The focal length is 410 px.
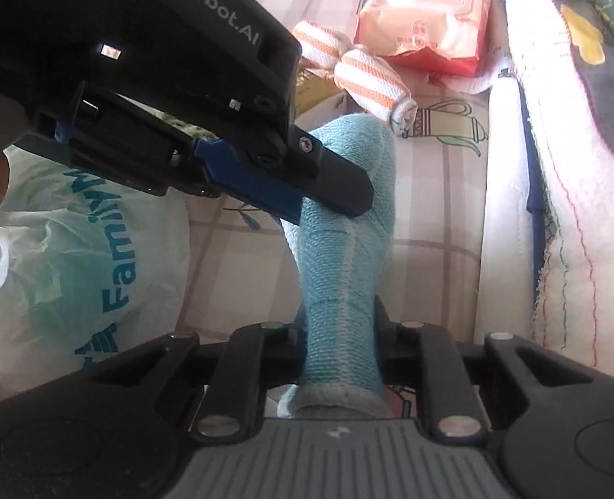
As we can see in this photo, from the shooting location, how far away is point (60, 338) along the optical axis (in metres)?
0.17

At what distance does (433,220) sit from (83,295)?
219mm

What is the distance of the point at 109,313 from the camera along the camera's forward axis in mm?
205

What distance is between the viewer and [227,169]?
0.14 metres

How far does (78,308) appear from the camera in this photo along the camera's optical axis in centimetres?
18.8

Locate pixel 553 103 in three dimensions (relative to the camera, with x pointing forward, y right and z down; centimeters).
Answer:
(20.9, 15.2, -8.8)

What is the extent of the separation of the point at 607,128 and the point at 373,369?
21.0cm

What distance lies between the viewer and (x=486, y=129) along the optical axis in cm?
28.9

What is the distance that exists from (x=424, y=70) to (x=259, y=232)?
20.4 cm

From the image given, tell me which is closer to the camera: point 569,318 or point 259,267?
point 569,318

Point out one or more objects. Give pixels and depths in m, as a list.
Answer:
- plastic FamilyMart bag (75, 271): 0.192 m

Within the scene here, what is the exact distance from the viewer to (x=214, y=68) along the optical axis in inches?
3.23

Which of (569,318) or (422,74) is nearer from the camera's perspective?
(569,318)

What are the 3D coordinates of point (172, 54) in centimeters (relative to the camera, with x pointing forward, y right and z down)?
(7.7, -2.9, -4.1)

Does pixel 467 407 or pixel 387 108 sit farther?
pixel 387 108

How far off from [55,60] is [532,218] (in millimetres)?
249

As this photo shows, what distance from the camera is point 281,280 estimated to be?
25.2 cm

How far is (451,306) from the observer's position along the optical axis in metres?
0.23
